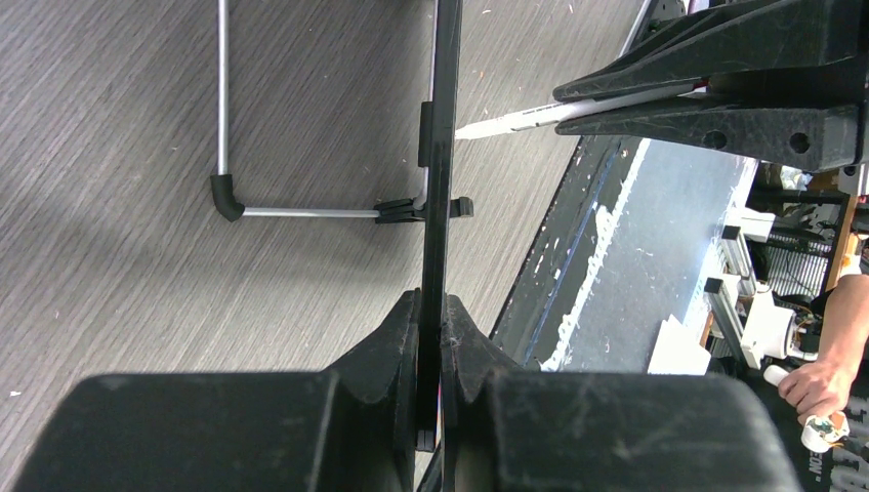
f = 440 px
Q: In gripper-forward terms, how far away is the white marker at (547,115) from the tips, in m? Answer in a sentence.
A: Ignoring sideways offset, the white marker at (547,115) is ahead of the fingertips along the gripper's pointing direction by 0.118 m.
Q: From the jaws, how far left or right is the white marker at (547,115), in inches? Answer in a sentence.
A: The lateral offset of the white marker at (547,115) from the gripper fingertips is 2.4 in right.
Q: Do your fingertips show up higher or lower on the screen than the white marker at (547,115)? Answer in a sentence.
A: The fingertips are lower in the picture.
